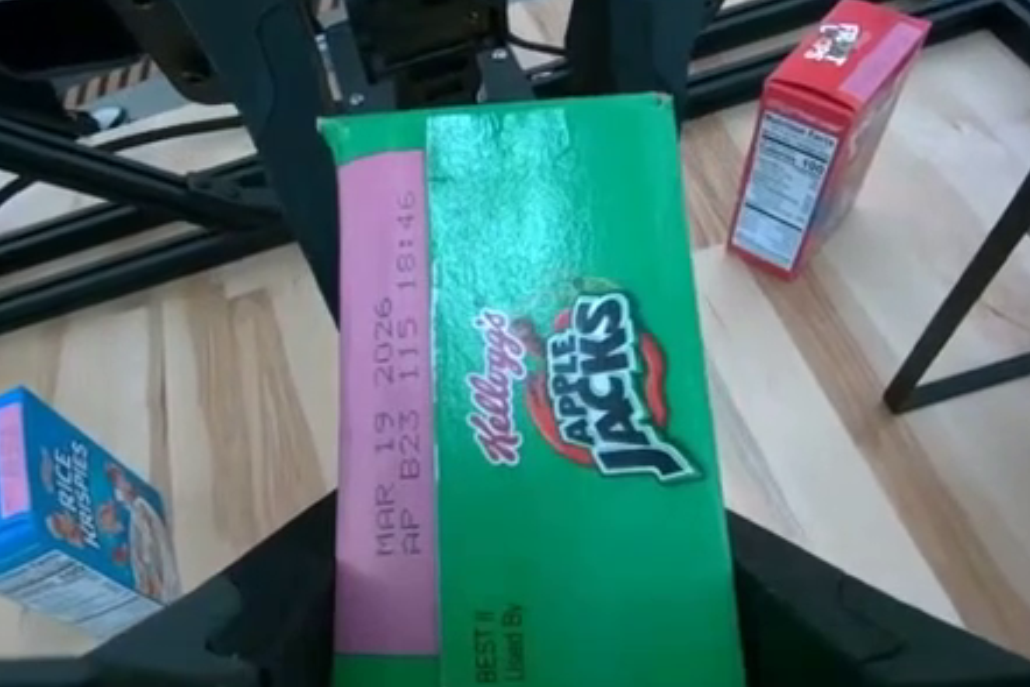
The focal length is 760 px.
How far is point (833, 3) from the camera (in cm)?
52.1
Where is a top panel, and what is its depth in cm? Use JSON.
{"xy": [686, 662], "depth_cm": 7.3}
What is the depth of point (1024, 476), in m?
0.354
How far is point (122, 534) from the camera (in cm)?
36.2
